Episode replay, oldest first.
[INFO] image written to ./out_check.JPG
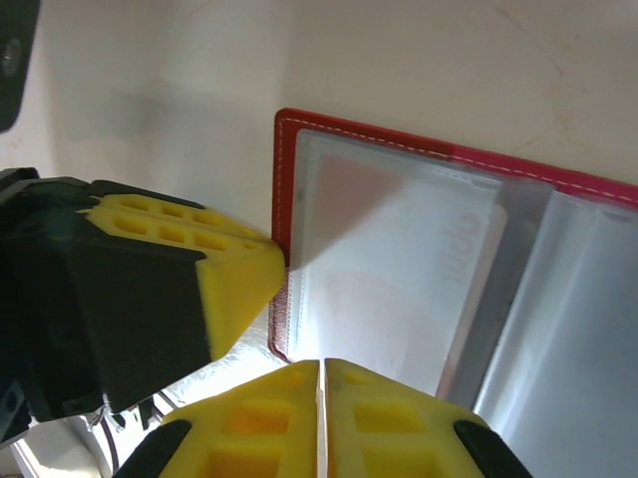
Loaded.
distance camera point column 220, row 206 About 0.172 meters.
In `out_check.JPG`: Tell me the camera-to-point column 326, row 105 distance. About 0.119 meters.
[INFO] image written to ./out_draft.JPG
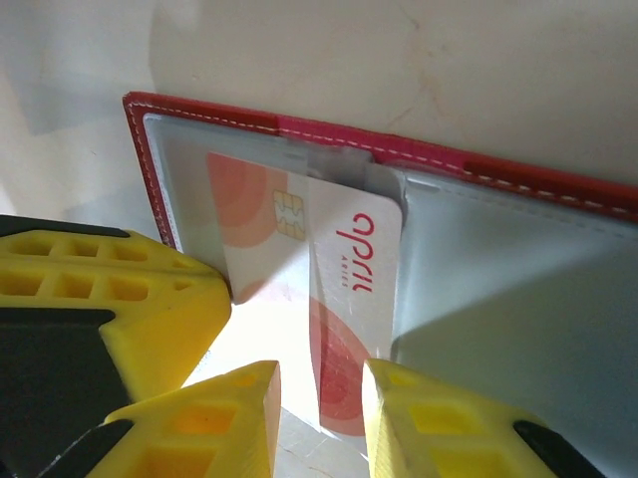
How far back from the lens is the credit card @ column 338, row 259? About 0.089 meters.
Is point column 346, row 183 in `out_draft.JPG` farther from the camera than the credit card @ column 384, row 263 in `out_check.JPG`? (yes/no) No.
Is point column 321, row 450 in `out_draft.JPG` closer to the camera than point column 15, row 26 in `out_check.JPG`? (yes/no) No.
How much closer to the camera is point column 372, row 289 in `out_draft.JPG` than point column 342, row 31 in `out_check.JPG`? 0.021 meters.
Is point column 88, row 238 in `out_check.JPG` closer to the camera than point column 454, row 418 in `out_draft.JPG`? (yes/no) No.
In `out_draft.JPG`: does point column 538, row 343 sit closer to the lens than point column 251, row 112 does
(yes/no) Yes.
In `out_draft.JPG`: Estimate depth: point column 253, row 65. About 0.086 meters.
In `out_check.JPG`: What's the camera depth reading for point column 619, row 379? About 0.083 meters.
